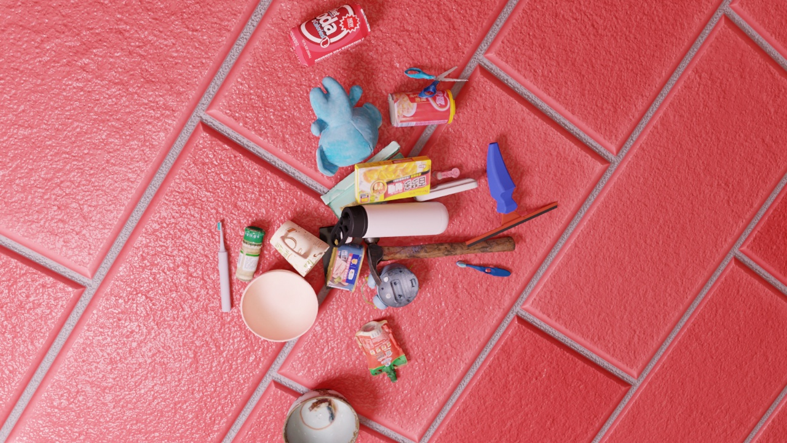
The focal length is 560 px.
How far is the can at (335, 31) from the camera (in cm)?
105.5
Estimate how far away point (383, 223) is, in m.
1.105
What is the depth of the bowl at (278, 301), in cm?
115.1
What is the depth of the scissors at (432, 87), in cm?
111.1
